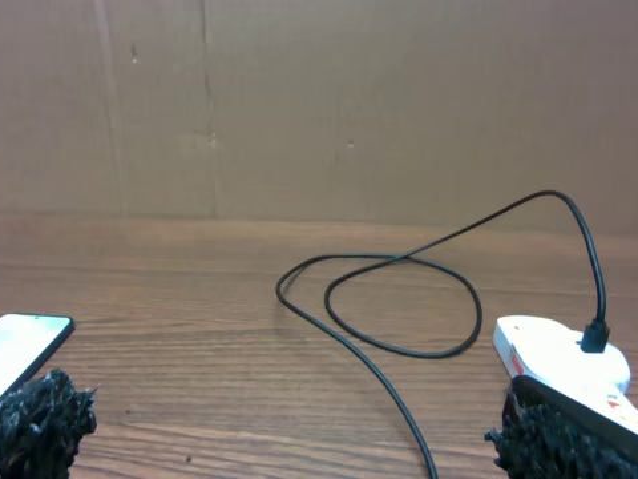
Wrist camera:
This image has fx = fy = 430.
- When you look at this photo, can you tell me which of the two, pixel column 279, row 186 or pixel column 347, row 378, is positioned farther away from the camera that took it?
- Pixel column 279, row 186
- Pixel column 481, row 172 — depth?
- 0.594 m
- Estimate the camera's range to pixel column 378, row 192.
- 0.612 m
- What is the Euclidean distance between pixel column 124, row 362 and pixel column 481, row 172?
- 0.493 m
- camera to pixel column 124, row 362 distance pls
- 0.363 m
- Straight-line distance, pixel column 476, row 180 to pixel column 347, row 378?
- 0.367 m
- Need to know if pixel column 476, row 180 is further from the camera than pixel column 465, row 24.
- Yes
- What distance is there between pixel column 378, row 192 and pixel column 465, row 24?
- 0.230 m
